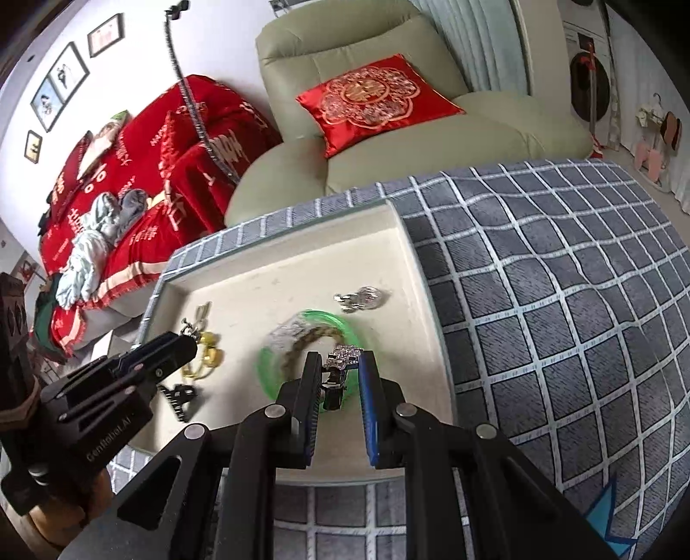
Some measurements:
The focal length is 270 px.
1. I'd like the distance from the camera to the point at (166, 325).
Depth: 275mm.
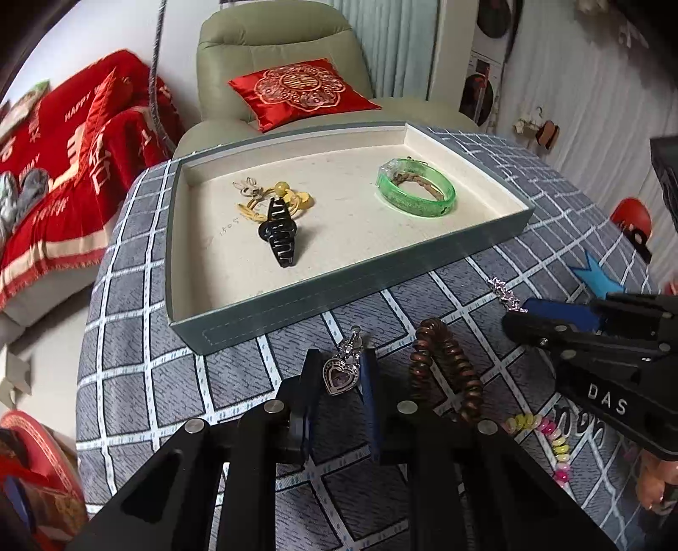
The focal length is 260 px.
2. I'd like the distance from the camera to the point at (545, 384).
Depth: 121mm.
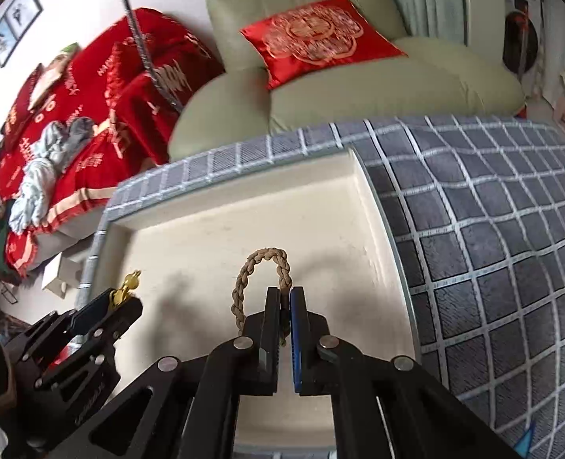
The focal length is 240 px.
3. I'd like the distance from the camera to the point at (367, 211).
Depth: 187mm.
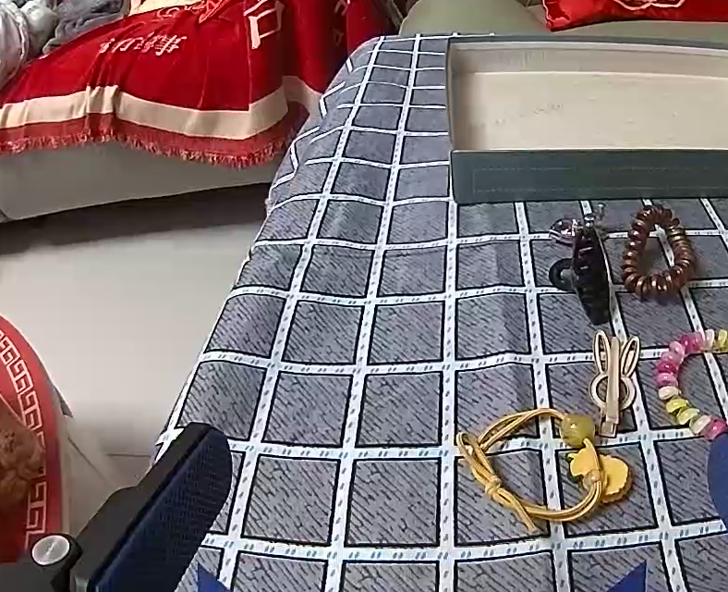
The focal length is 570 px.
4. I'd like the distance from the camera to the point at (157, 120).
Depth: 1021mm.
